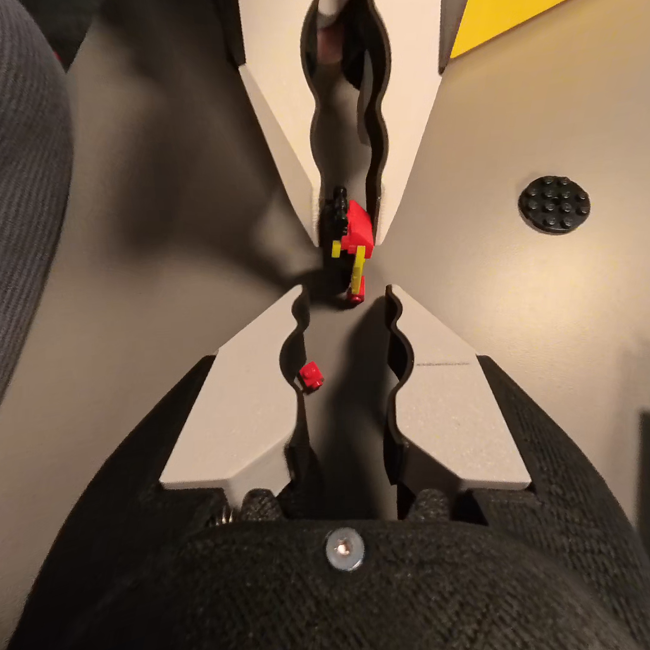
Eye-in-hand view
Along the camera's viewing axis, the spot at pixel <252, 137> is 19.4 cm out.
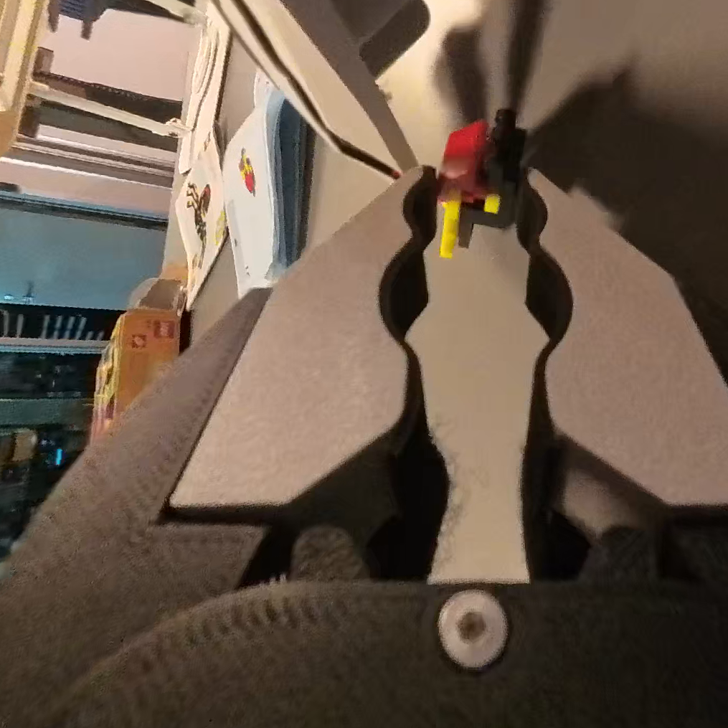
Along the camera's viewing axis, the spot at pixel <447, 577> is 18.4 cm out.
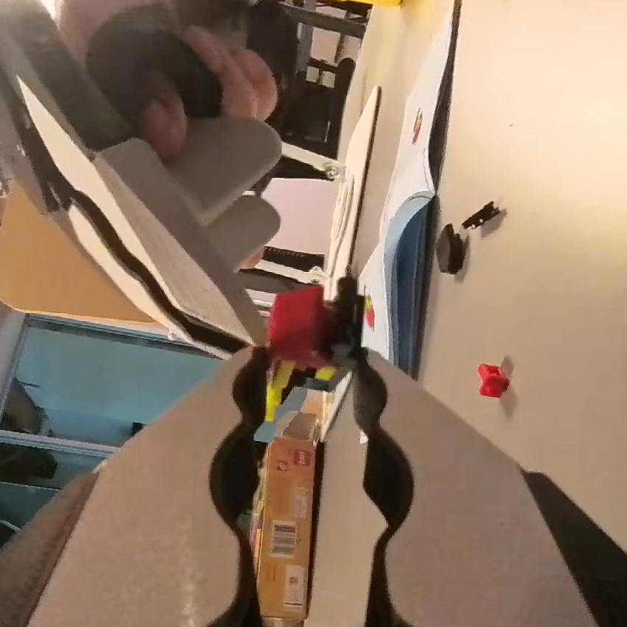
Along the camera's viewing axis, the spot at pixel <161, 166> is 16.9 cm out.
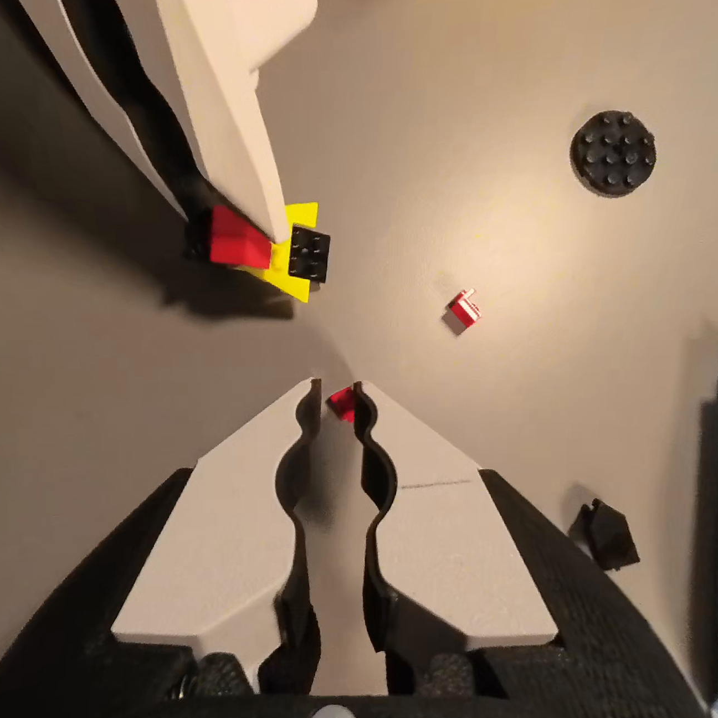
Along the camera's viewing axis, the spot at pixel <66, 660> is 5.4 cm out.
